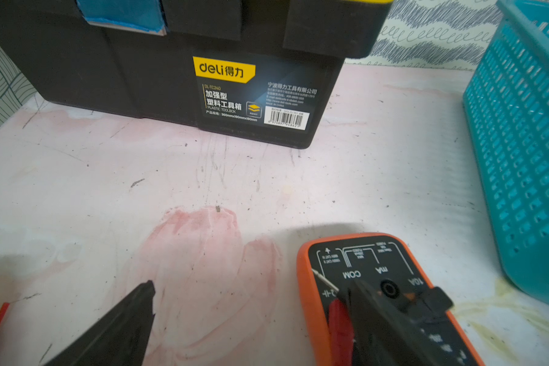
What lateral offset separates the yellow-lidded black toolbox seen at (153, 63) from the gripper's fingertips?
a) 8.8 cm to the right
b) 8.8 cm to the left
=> b)
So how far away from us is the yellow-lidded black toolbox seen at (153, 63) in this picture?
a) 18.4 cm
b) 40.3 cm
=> a)
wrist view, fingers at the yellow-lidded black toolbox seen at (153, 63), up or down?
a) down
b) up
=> b)
